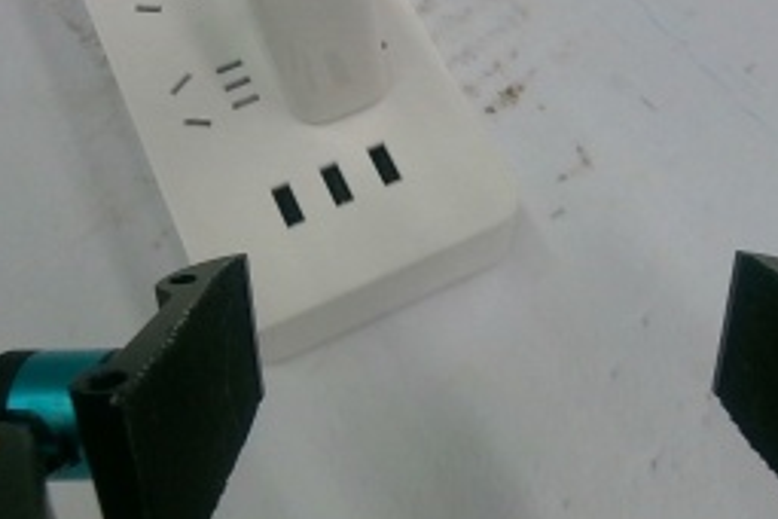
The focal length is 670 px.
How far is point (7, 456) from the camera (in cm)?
6.5
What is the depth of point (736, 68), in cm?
22.5
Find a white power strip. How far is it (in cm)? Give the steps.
Pixel: (361, 203)
Opposite edges: (157, 171), (437, 59)
Size in pixels = √((437 - 157)² + (171 - 59)²) = 302 px
Actual size ≈ 8.3 cm
Depth = focal length · actual size / size in pixels = 670 · 8.3 / 302 = 18.4 cm
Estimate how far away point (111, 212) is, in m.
0.21
